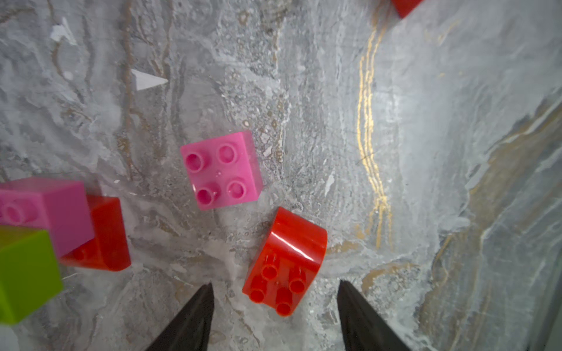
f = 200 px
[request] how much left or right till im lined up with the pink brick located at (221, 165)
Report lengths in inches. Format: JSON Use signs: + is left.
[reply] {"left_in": 1.0}
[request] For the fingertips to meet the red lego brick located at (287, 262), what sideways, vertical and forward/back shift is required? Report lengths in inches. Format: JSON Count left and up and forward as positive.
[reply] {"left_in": -0.2, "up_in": 0.3, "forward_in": 0.3}
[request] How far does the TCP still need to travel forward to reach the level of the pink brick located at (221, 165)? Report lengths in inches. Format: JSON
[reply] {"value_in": 0.9}
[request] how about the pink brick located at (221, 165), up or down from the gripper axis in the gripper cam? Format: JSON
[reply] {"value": "up"}
